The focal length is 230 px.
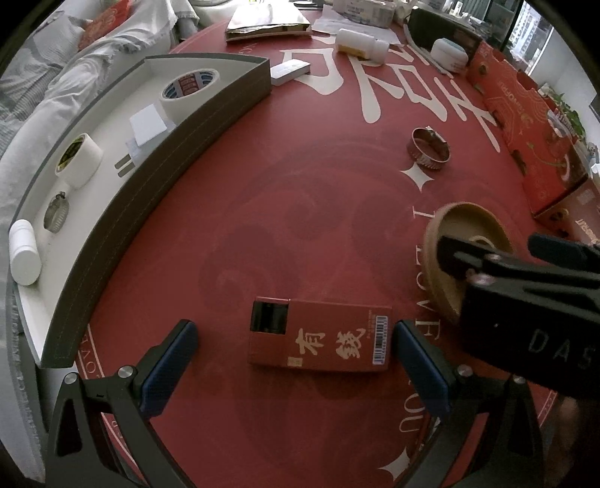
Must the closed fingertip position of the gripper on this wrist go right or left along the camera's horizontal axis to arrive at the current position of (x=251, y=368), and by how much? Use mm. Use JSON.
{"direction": "left", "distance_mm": 22}

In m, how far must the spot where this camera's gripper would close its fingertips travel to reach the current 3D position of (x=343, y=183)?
0.087

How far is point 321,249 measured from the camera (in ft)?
0.410

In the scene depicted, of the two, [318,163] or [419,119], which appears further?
[419,119]

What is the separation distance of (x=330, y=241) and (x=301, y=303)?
0.131 feet

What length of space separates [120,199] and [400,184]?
6.92 inches

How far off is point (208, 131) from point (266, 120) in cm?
4.7

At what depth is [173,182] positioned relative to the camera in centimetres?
13.5

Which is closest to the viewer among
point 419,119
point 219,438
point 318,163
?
point 219,438

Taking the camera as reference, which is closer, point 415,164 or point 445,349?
point 445,349

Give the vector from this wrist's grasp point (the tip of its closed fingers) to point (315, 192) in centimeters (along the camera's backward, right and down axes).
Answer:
(-0.5, 1.3, -7.3)

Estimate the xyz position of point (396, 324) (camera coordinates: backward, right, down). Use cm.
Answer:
(-10.4, 5.1, 3.4)

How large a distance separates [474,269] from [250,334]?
102 millimetres

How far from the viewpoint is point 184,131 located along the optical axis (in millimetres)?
118

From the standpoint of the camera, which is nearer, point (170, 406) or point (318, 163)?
point (170, 406)

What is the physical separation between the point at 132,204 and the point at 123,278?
4.8cm

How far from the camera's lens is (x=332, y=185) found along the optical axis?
13.7 centimetres

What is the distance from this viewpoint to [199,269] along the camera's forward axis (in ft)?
0.399

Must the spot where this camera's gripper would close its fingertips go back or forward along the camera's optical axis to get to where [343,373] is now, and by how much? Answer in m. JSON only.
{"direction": "back", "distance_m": 0.025}

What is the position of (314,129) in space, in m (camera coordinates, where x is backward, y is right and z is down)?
(-0.153, 0.015, -0.095)

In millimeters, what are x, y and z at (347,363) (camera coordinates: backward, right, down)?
(-98, 25, 50)

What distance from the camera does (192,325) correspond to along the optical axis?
0.103 m

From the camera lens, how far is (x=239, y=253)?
125mm

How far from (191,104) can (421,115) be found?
0.202m

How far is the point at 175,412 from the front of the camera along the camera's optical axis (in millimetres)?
97

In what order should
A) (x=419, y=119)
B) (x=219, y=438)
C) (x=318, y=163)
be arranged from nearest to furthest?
(x=219, y=438) → (x=318, y=163) → (x=419, y=119)

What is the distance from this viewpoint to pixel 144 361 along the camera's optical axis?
0.070 metres
